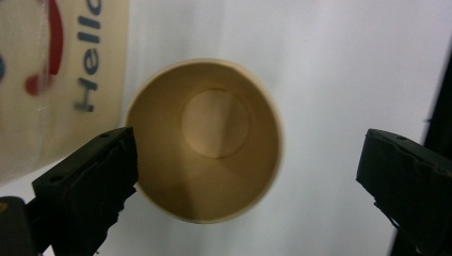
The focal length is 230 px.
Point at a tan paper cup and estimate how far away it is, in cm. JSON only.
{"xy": [203, 120], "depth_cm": 18.1}
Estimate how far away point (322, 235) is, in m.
0.194
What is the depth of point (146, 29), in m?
0.175
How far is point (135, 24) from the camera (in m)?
0.174
